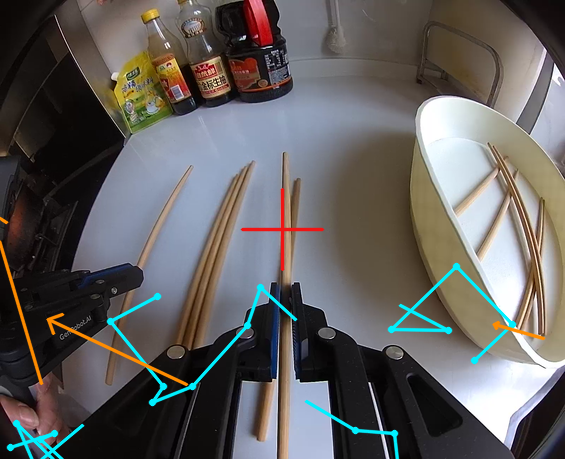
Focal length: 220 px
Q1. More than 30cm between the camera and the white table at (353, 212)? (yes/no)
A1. No

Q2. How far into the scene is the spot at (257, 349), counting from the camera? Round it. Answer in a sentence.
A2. The spot at (257, 349) sits about 7cm away.

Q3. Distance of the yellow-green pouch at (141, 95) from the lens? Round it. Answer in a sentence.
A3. Its depth is about 31cm.

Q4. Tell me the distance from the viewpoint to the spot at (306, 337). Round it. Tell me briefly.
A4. Approximately 8cm.

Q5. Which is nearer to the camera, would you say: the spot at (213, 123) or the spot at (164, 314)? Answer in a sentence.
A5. The spot at (164, 314) is the nearer one.

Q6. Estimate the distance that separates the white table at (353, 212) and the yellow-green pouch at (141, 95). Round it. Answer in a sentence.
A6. It comes to 48cm.

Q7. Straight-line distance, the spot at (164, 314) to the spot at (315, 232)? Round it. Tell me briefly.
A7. 16cm or so.

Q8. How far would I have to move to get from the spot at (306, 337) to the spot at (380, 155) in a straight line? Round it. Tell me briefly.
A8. 22cm

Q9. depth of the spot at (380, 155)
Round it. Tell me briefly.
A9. Roughly 22cm from the viewpoint.

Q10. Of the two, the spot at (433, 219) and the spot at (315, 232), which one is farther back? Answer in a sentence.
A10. The spot at (315, 232) is farther.

